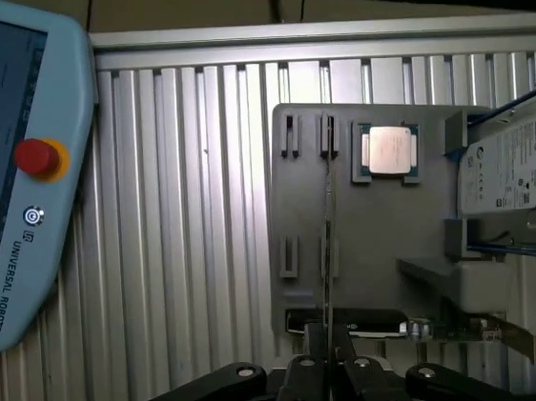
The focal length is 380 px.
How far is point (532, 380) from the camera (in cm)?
35.9
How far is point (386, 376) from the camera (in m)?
0.10
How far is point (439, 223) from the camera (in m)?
0.35
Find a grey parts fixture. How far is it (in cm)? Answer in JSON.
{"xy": [375, 245], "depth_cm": 34.6}
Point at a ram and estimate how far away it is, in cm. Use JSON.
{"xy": [326, 235], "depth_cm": 33.8}
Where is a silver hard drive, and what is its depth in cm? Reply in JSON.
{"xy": [512, 173], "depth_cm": 25.8}
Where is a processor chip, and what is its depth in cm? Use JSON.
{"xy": [390, 150], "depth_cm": 33.3}
